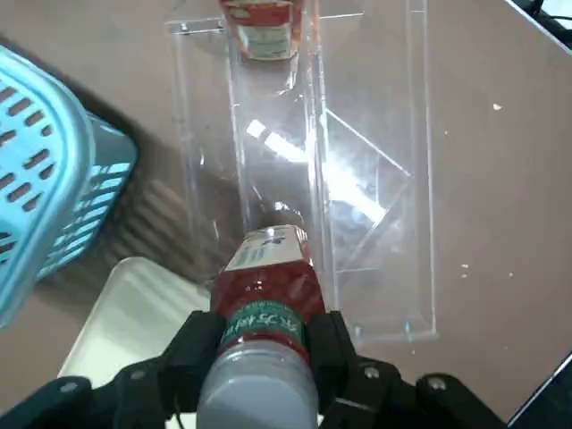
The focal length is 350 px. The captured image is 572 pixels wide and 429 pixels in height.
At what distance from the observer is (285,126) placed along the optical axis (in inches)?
16.26

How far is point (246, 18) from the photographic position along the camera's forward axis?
0.776 feet

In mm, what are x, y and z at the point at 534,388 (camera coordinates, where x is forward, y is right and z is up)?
(463, 331, -230)

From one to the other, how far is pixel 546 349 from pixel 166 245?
51.6cm

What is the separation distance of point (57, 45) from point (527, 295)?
65.6 cm

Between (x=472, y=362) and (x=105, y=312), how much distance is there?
486 mm

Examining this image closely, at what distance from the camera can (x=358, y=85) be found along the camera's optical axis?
40.7 centimetres

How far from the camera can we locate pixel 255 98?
0.41m

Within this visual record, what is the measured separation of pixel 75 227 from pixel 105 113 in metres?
0.15

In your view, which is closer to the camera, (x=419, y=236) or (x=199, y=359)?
(x=199, y=359)

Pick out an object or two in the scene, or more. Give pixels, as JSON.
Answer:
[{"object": "bottle", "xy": [266, 290]}]

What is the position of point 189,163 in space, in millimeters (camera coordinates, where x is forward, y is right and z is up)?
(419, -120, 67)

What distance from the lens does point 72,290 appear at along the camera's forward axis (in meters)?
0.44

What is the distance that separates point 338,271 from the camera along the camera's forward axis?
43.8 centimetres

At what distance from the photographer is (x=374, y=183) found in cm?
42.3

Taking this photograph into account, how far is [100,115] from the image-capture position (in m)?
0.41

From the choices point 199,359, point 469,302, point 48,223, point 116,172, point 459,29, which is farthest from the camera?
point 469,302

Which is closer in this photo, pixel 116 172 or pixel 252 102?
pixel 116 172
